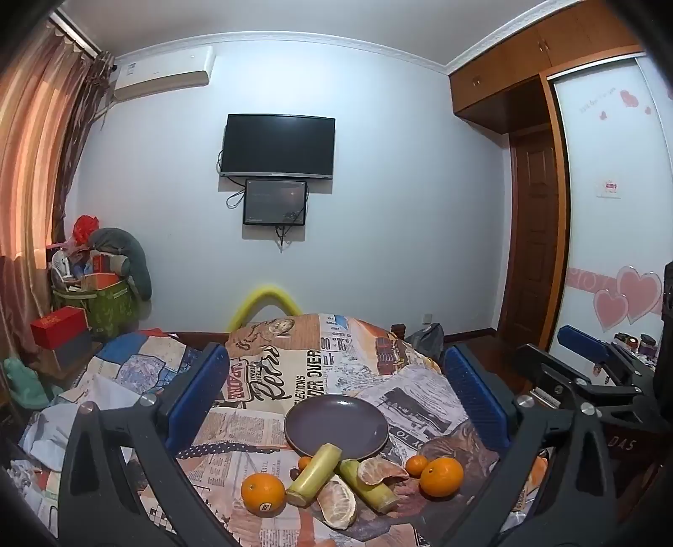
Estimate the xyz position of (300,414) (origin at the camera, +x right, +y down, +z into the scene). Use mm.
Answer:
(-75, 285, 456)

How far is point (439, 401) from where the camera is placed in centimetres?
52.8

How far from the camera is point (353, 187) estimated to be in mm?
1724

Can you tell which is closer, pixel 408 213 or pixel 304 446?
pixel 304 446

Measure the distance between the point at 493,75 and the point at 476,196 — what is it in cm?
109.8

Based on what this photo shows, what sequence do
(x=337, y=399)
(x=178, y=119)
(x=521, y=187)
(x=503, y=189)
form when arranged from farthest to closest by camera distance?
(x=503, y=189), (x=521, y=187), (x=178, y=119), (x=337, y=399)

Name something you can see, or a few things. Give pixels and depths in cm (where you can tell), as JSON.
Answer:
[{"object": "red box", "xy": [59, 326]}, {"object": "newspaper-print cloth", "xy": [295, 370], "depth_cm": 69.1}, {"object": "full green bag", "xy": [112, 303]}, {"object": "empty dark purple plate", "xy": [337, 425], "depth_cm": 44.3}, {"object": "small tangerine", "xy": [417, 465], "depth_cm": 30.7}, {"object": "large orange", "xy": [263, 495]}]

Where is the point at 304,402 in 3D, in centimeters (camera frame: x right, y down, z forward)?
(-6.8, 27.2, 48.7)

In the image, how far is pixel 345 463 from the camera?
1.046ft

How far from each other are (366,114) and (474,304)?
74.61 inches

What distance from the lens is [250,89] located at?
1427 mm

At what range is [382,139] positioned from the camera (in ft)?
5.610

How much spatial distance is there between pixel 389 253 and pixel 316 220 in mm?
588

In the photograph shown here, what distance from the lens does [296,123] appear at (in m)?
1.491

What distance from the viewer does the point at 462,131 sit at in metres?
1.851

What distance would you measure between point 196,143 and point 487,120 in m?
2.376

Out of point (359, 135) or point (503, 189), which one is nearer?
point (359, 135)

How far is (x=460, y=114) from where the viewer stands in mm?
1764
